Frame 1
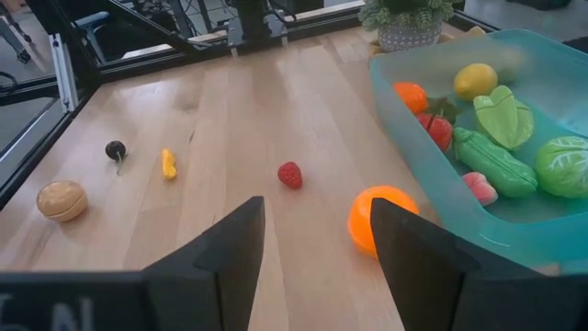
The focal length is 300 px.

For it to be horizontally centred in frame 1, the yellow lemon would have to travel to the left.
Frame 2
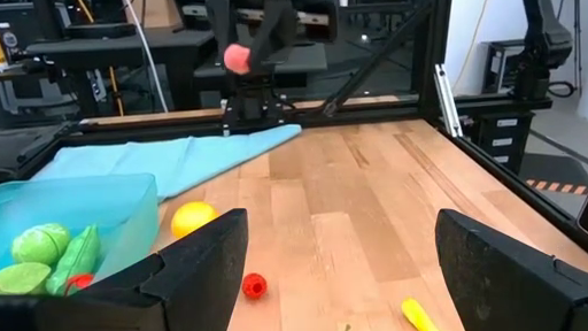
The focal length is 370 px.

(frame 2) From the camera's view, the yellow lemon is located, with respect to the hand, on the left.
